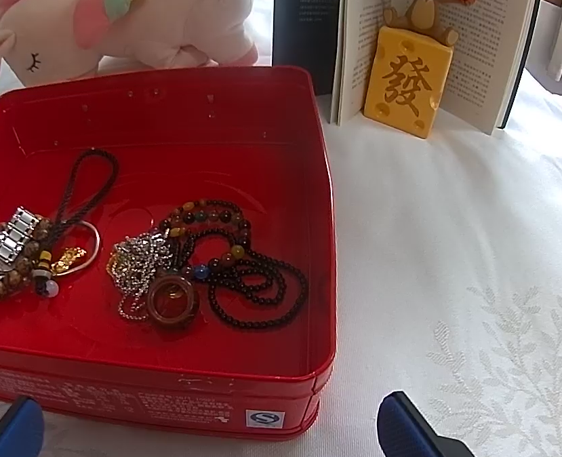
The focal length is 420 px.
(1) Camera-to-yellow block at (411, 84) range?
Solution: 33.9 cm
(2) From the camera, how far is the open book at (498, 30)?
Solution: 30.8 cm
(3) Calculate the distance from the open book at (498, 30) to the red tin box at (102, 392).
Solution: 39.9 cm
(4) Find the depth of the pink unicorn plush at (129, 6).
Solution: 34.2 cm
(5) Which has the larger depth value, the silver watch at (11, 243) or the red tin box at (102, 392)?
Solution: The silver watch
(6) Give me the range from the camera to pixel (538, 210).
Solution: 29.7 cm
